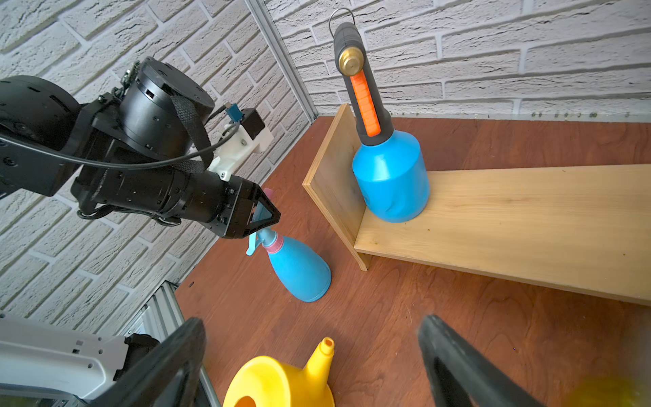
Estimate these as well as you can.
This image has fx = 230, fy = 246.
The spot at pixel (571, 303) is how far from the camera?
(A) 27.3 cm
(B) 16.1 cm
A
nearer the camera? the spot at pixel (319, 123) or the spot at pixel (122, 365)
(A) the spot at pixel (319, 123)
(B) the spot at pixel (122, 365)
B
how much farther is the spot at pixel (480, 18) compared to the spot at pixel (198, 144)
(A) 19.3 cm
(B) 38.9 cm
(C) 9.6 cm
A
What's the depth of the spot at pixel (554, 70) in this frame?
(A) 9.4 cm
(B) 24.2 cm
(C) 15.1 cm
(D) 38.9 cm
D
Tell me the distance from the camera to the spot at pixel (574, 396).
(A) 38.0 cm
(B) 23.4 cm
B
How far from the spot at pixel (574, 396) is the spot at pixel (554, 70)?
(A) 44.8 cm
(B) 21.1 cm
A
